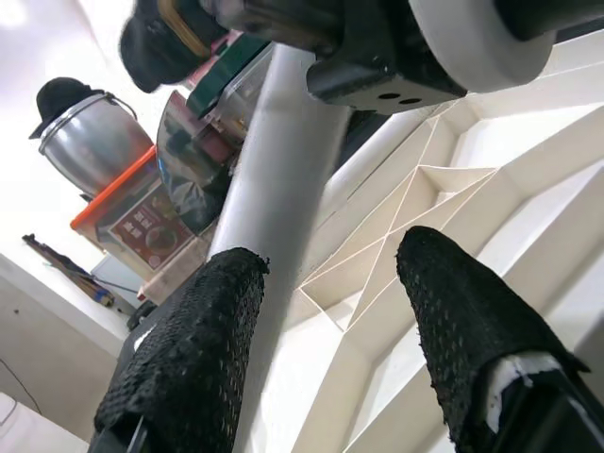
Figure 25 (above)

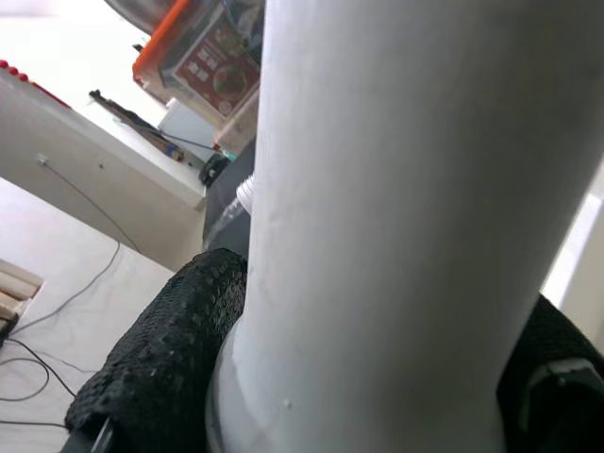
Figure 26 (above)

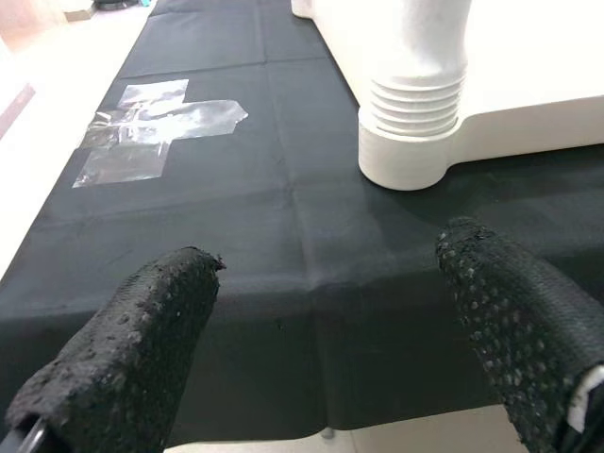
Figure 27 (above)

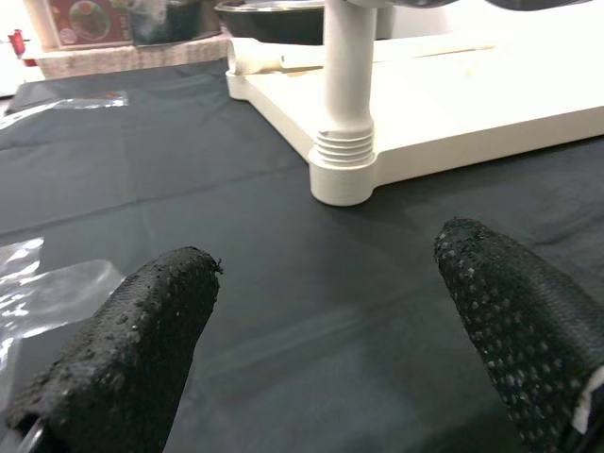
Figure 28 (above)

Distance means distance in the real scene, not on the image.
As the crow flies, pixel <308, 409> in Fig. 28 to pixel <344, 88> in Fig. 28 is twenty-one centimetres.
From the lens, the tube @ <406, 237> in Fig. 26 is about five centimetres away.
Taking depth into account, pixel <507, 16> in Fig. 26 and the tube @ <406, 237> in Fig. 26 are three centimetres apart.
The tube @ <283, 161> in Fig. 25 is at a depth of fifteen centimetres.
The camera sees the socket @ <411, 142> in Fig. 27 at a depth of twenty centimetres.
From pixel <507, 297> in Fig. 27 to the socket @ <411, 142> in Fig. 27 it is fourteen centimetres.
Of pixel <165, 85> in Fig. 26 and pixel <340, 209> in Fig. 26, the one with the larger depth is pixel <165, 85> in Fig. 26.
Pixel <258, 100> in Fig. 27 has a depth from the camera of thirty-one centimetres.
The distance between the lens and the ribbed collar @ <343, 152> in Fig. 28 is twenty-nine centimetres.
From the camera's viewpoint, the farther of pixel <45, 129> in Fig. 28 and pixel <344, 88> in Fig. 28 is pixel <45, 129> in Fig. 28.
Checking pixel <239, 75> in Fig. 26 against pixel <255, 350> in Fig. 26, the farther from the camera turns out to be pixel <239, 75> in Fig. 26.
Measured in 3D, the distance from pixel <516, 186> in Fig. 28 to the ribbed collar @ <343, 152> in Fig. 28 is sixteen centimetres.
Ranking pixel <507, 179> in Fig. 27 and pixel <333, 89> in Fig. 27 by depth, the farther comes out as pixel <333, 89> in Fig. 27.
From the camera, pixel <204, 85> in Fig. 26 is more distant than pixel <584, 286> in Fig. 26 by eighty-eight centimetres.
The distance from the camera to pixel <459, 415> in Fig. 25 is seven centimetres.
